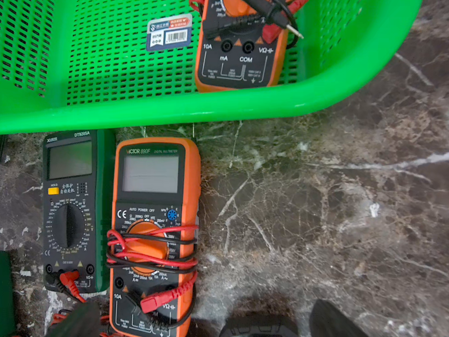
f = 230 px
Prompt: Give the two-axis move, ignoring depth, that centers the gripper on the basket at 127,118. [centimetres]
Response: left by 5.2 cm; up by 5.8 cm

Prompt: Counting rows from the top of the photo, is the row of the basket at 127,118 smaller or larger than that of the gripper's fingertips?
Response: smaller

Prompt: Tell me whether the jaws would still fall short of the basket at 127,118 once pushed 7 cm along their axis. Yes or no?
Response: yes

